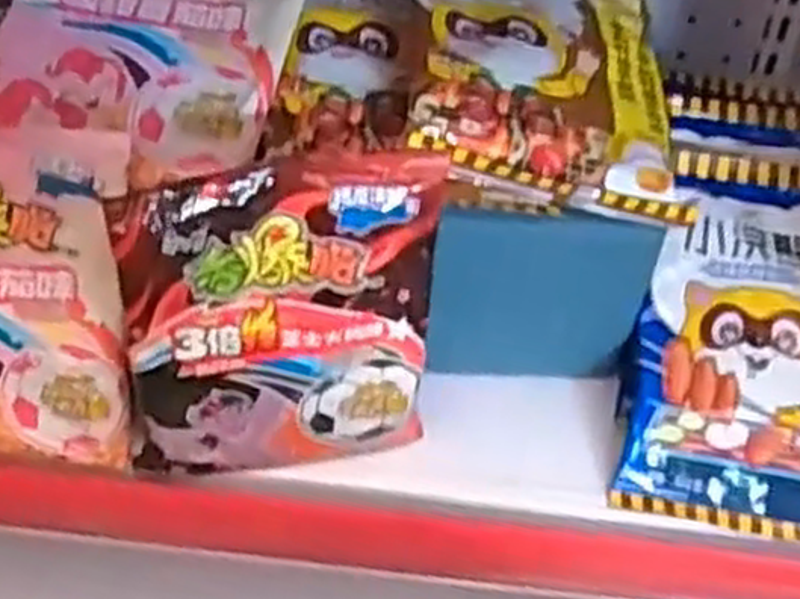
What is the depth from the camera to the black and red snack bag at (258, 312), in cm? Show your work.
Opposite edges: (111, 236), (437, 236)
Physical size across the line of sight ≈ 13.5 cm
Size in pixels = 437 - 111 = 326 px
Focal length ≈ 1160 px
Depth = focal length × physical size / size in pixels = 1160 × 13.5 / 326 = 48.0 cm
